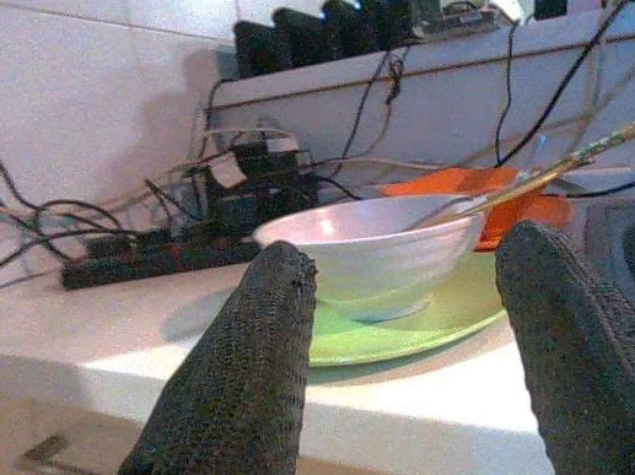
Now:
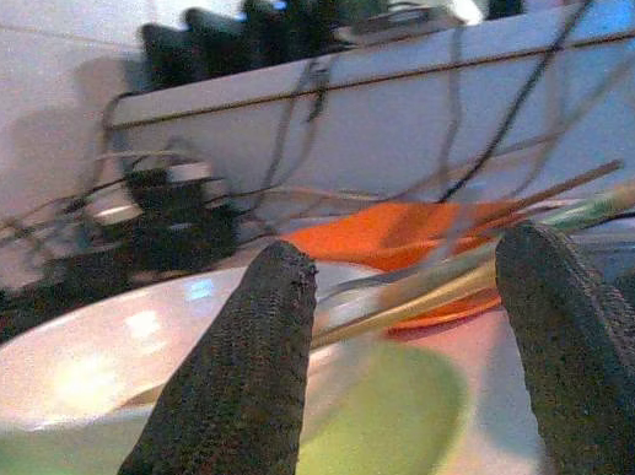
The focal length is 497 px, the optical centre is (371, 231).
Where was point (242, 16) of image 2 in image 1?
[323, 15]
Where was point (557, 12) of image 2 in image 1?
[595, 14]
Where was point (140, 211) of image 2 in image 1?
[243, 177]
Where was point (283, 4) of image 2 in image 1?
[358, 5]
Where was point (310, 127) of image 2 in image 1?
[386, 107]
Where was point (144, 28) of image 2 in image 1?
[236, 25]
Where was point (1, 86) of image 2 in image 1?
[134, 75]
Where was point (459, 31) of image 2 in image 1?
[513, 29]
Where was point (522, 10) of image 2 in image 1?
[566, 11]
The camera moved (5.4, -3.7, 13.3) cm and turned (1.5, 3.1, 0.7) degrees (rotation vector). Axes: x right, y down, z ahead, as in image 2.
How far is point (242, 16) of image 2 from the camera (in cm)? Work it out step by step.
In image 1: (323, 15)
Lens distortion: small
Corrected for the turn = (323, 15) rotated by (-1.5, -3.1, -0.7) degrees = (294, 30)
Shift in x = 294 - 242 = 52 px
Pixels from centre = 294 - 371 = -77 px
Depth = (focal length * move right - pixels from centre * move ahead) / shift = (497 * 5.4 - (-77) * 13.3) / 52 = (2683.8 - (-1024.1)) / 52 = 3707.9 / 52 = 71.3 cm
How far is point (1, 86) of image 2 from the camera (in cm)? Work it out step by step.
In image 1: (134, 75)
Lens distortion: small
Corrected for the turn = (134, 75) rotated by (-1.5, -3.1, -0.7) degrees = (100, 88)
Shift in x = 100 - 1 = 99 px
Pixels from centre = 100 - 371 = -271 px
Depth = (focal length * move right - pixels from centre * move ahead) / shift = (497 * 5.4 - (-271) * 13.3) / 99 = (2683.8 - (-3604.3)) / 99 = 6288.1 / 99 = 63.5 cm
